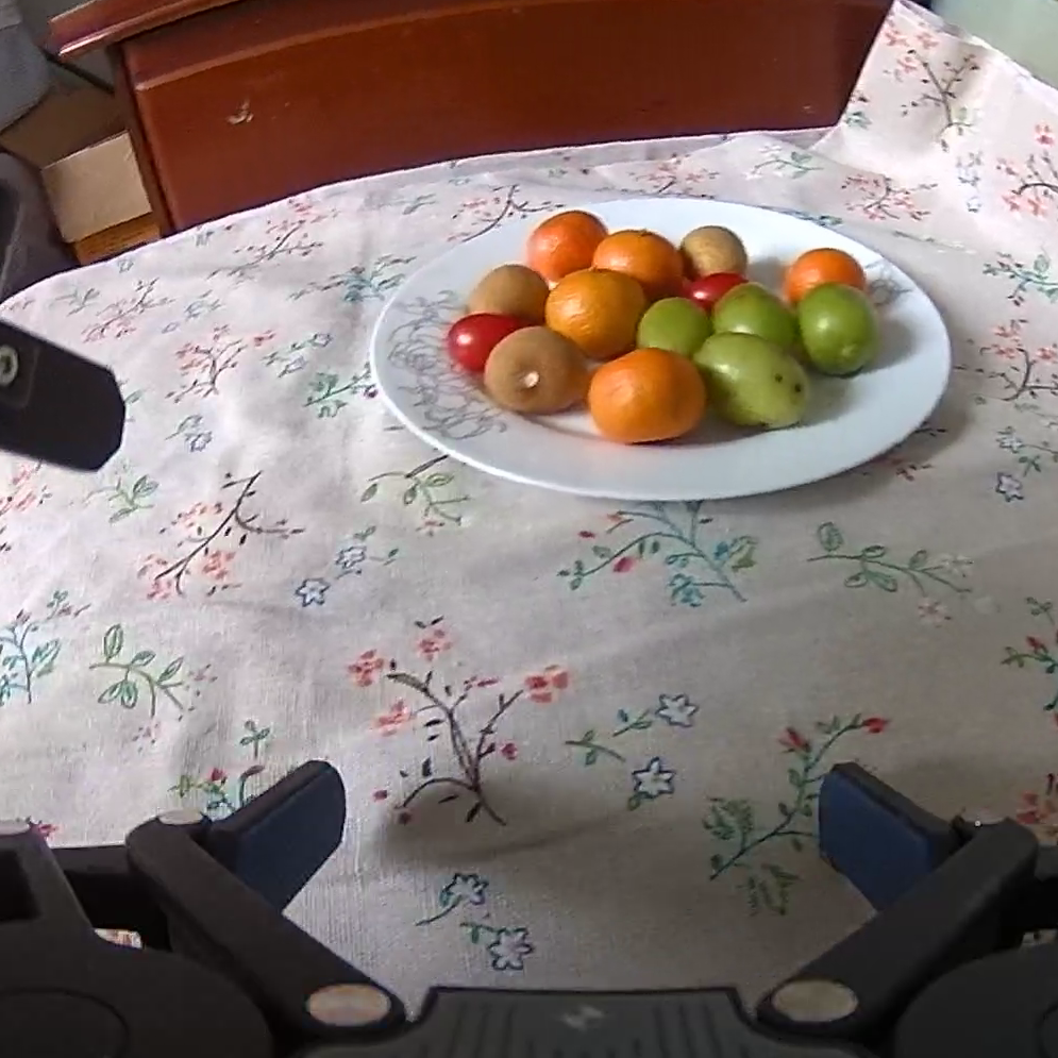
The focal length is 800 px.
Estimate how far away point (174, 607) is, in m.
0.209
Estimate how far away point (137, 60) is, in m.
0.312
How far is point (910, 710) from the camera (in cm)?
17.0
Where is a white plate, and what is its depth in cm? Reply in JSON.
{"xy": [859, 416], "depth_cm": 22.5}
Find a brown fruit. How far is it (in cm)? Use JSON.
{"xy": [535, 372], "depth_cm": 23.0}
